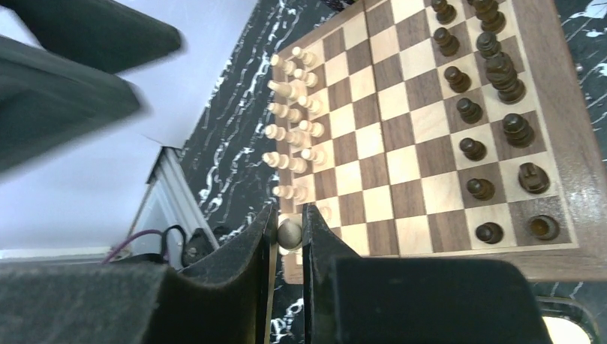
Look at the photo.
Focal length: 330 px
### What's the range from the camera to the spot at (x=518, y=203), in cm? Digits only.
22.3

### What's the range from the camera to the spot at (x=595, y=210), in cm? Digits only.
19.6

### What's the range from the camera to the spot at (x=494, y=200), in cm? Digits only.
23.4

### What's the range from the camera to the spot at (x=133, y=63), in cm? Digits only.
19.1

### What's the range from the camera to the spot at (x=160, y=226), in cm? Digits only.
64.8

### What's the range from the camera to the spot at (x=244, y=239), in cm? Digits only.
9.7

